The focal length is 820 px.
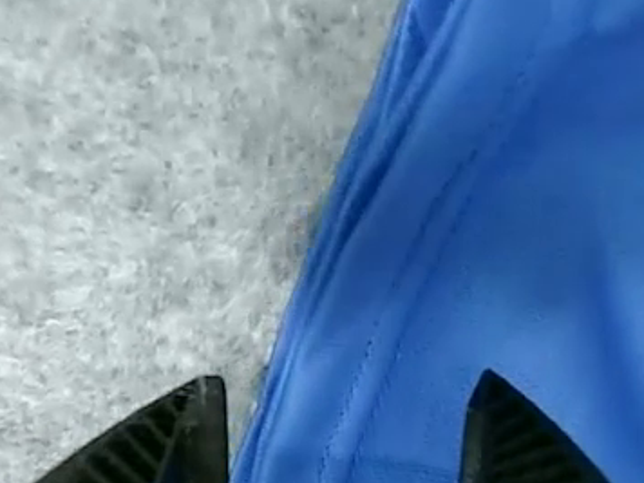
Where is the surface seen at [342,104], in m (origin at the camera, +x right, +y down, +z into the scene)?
(0.003, -0.022, 0.131)

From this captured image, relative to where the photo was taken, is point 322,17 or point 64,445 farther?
point 64,445

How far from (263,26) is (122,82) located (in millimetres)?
23

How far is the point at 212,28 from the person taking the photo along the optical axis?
0.405 feet

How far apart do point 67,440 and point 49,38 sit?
7.8 centimetres

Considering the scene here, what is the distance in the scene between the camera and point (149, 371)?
151 millimetres

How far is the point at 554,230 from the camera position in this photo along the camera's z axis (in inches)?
4.99

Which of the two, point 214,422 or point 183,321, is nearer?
point 214,422

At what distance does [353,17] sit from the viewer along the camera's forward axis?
125 millimetres

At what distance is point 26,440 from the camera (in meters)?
0.16

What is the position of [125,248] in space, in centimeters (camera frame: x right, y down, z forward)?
(-3.4, 0.1, 13.9)

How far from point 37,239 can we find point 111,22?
0.04 meters

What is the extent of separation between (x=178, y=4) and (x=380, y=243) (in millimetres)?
46

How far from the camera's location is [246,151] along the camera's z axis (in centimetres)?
13.2

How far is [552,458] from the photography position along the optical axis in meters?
0.11

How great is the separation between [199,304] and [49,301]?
0.03m

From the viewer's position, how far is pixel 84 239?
0.450 feet

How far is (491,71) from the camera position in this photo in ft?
0.37

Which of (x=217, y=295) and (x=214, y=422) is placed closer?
(x=214, y=422)

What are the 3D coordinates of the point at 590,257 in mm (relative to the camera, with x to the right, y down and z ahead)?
(40, 3, 128)

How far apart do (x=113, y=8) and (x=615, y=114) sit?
0.07 m
